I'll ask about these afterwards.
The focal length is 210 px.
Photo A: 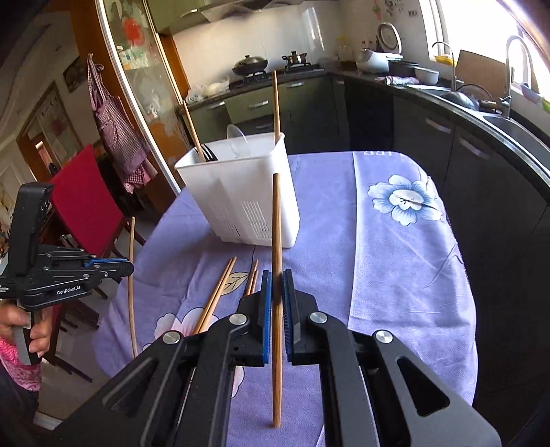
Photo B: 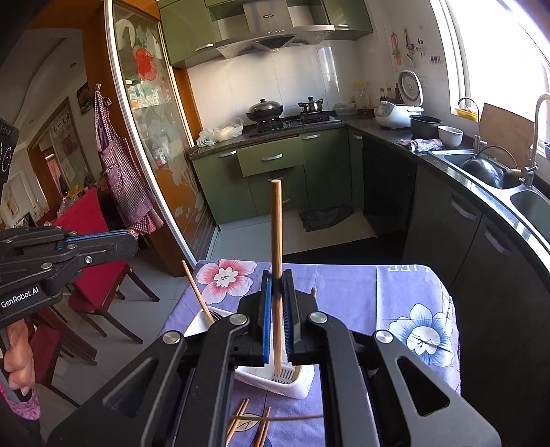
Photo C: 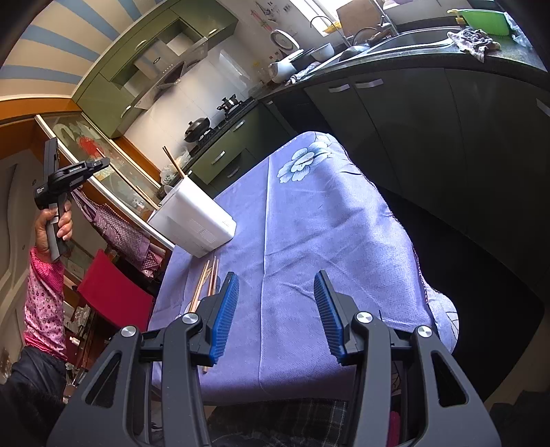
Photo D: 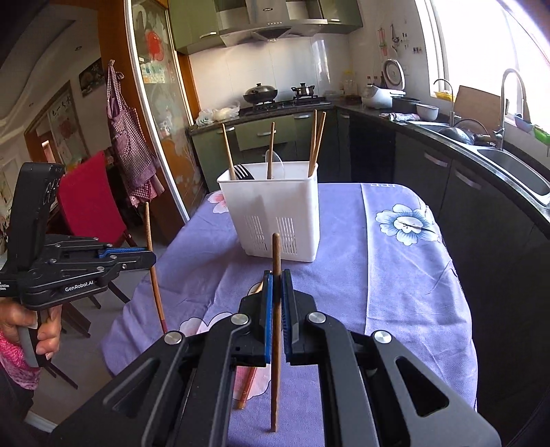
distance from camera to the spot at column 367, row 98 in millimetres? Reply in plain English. The camera is 1212mm from the spot at column 367, row 98.
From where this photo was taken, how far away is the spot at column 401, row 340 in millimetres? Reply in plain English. It's about 211mm away.
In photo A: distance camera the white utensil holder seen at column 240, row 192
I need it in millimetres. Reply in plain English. The depth is 251mm.
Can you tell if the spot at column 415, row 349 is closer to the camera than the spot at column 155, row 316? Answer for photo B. Yes.
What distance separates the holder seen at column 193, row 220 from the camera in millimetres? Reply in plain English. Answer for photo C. That's 407mm.
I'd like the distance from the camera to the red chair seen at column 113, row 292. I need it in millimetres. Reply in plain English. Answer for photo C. It's roughly 1075mm from the lens.
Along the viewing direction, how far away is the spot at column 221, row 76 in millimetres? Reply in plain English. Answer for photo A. Its depth is about 1714mm.
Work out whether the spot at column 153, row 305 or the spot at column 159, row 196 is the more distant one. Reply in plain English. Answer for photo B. The more distant is the spot at column 153, row 305.
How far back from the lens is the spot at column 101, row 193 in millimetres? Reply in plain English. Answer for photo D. Roughly 967mm.
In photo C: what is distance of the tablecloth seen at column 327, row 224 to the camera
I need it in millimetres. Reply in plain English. About 291mm.
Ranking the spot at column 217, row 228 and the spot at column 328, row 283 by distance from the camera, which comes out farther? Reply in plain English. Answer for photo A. The spot at column 217, row 228 lies farther out.
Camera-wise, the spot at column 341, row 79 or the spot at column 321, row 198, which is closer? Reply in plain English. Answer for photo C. The spot at column 321, row 198.
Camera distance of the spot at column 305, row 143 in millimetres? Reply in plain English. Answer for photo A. Estimated at 1808mm.
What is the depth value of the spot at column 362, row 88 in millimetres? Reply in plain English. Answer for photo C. Roughly 570mm.
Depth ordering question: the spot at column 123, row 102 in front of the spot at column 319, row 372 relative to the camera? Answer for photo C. No.
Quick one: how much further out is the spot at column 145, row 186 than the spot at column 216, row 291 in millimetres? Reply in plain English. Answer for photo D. Roughly 910mm.
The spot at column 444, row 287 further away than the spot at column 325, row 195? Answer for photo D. No.
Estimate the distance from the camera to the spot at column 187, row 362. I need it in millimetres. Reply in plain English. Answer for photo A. Approximately 63mm.
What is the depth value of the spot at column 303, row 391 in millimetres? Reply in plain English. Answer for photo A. Estimated at 176mm.
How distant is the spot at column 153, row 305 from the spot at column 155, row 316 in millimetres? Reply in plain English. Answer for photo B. About 123mm.
